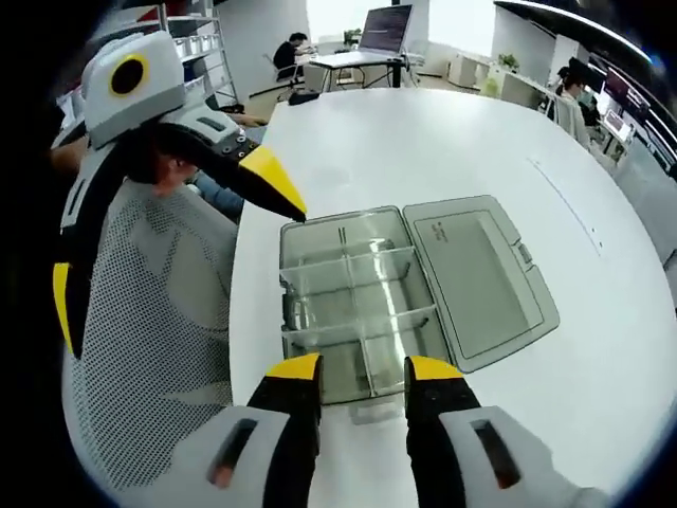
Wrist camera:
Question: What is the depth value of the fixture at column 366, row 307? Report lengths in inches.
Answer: 8.2 in, roughly.

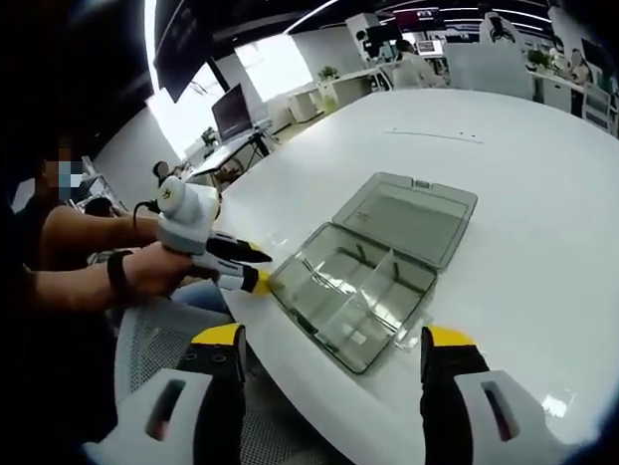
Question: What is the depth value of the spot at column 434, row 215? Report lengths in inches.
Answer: 9.0 in, roughly.

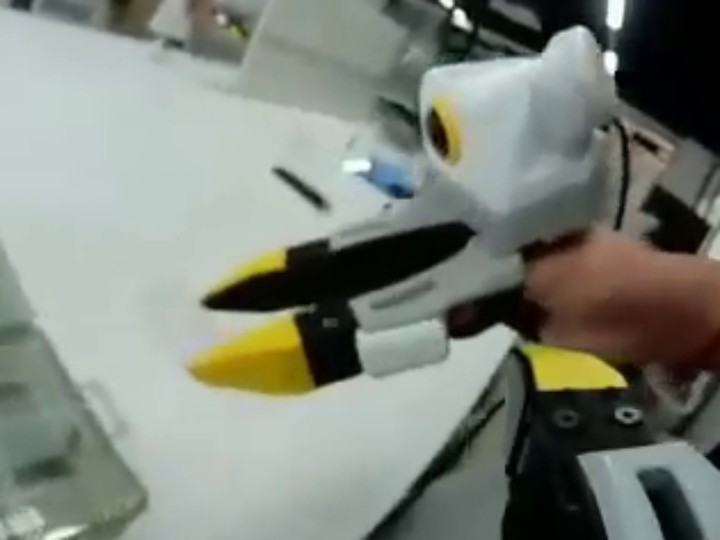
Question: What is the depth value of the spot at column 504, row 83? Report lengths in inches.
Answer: 6.5 in, roughly.

